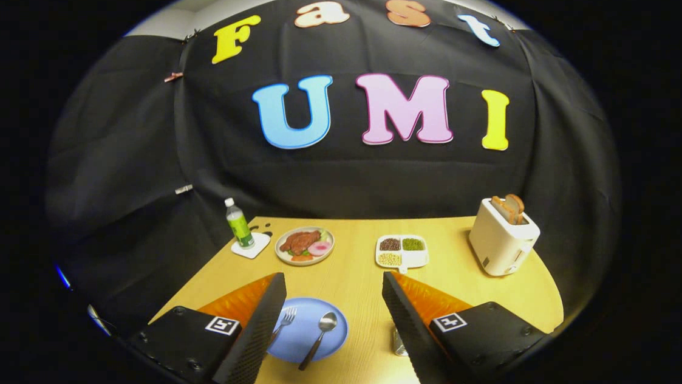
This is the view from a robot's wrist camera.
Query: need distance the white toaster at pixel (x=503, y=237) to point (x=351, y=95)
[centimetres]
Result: 66.7 cm.
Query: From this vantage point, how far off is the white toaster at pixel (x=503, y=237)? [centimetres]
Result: 34.2 cm.
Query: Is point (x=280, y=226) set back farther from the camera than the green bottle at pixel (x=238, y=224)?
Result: Yes.
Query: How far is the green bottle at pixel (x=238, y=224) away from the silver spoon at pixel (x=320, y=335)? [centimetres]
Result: 47.9 cm.
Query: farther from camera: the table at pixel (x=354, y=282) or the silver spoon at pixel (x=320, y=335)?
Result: The table.
